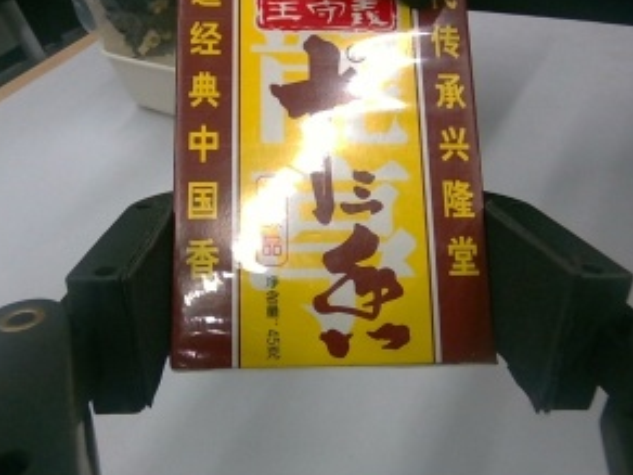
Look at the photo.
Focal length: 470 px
Q1. Tell me the distance from the camera to the yellow-and-maroon box at pixel [328, 172].
Options: 8.1 cm | 15.9 cm | 31.1 cm
A1. 8.1 cm

Q2. What depth would a depth sensor at the camera report for the surface at [514, 471]?
Options: 5.6 cm | 9.7 cm | 16.8 cm
A2. 16.8 cm

Q3. hey which is further back, the surface at [350, 139] or the surface at [81, 120]
Options: the surface at [81, 120] | the surface at [350, 139]
A3. the surface at [81, 120]

Q4. Depth estimate for the surface at [187, 53], please.
Options: 4.9 cm | 8.3 cm | 14.0 cm
A4. 8.3 cm

Q5. How much distance separates the camera from the surface at [558, 313]?
Options: 6.5 cm | 12.8 cm | 25.5 cm
A5. 6.5 cm

